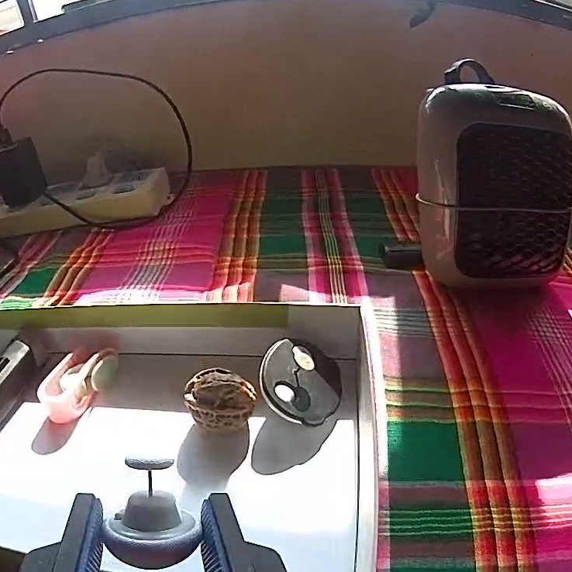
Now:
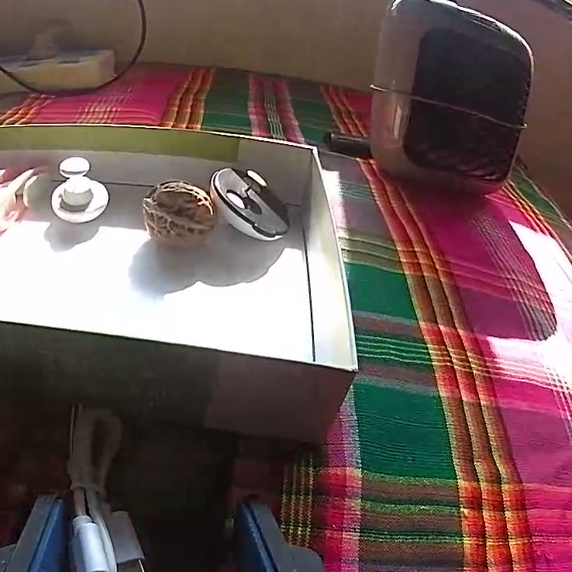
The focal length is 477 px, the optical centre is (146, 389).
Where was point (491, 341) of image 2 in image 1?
[539, 485]
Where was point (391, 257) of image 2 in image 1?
[442, 405]
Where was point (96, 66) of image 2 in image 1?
[149, 193]
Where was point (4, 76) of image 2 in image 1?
[62, 210]
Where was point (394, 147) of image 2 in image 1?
[447, 261]
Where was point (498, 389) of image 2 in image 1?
[539, 543]
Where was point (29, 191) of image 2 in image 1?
[98, 377]
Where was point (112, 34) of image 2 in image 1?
[161, 147]
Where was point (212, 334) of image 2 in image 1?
[265, 531]
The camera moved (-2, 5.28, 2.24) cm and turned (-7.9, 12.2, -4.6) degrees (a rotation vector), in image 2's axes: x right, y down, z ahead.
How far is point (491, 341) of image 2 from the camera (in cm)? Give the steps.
Match in image 1: (539, 485)
Lens distortion: too large to triangulate
Depth by eye ≈ 17.3 cm
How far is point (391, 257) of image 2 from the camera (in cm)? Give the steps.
Match in image 1: (442, 405)
Lens distortion: too large to triangulate
Depth by eye ≈ 20.7 cm
